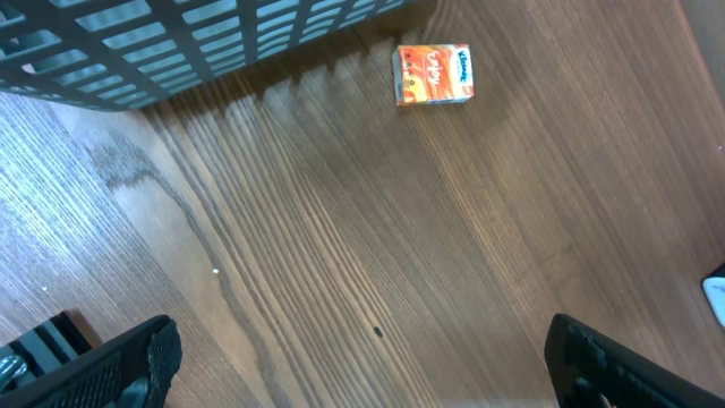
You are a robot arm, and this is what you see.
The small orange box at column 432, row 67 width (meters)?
0.053
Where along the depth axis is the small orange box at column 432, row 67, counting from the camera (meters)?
0.345
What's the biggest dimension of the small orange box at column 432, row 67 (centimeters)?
7.5
